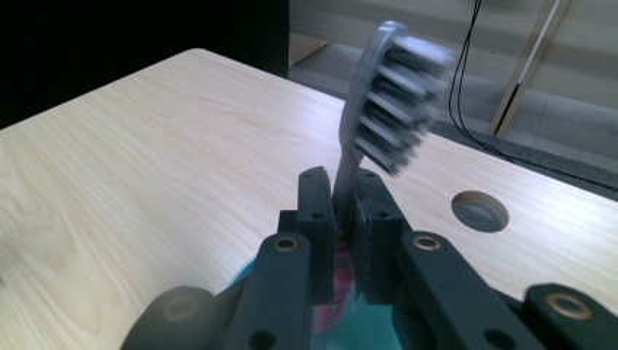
How much deeper does point (535, 96) sit in the image than point (300, 282) in millimetres? A rough figure will do. Digits only.
1489

From where this photo was taken, how far away is the toothbrush at (379, 102) in millimetres? A rough figure will do. Digits only.
77

Quick one: point (67, 123) nearer the lens than point (481, 61)? Write 1 for yes and 0 for no.
1

Which is the more distant of point (166, 118) and point (468, 188)?
point (166, 118)

